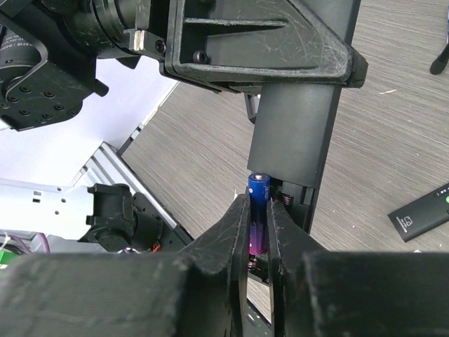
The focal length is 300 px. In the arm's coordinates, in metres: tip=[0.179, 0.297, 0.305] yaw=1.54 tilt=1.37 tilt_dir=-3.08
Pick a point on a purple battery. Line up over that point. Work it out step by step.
Purple battery: pixel (259, 180)
Where the gripper would land: (361, 276)
Error right in the picture ≈ 0.008 m (measured in the arm's xy plane; from this camera angle, the point appears left of the landing spot)
Error up in the picture ≈ 0.004 m
Picture right, in the arm's axes = (cos(yaw), sin(yaw)) = (cos(1.54), sin(1.54)) = (0.031, 1.000)
Picture up, in the arm's axes = (-sin(yaw), cos(yaw)) = (-1.000, 0.031)
Move = error right · picture right + error up · picture up = 0.008 · (0.031, 1.000) + 0.004 · (-1.000, 0.031) = (-0.004, 0.008) m
Target = tip + move = (0.179, 0.297) + (-0.004, 0.008) = (0.175, 0.305) m
Length of the move = √((-0.004)² + 0.008²) = 0.009 m
Lined up before moving (within 0.02 m)? 0.009 < 0.02, so yes
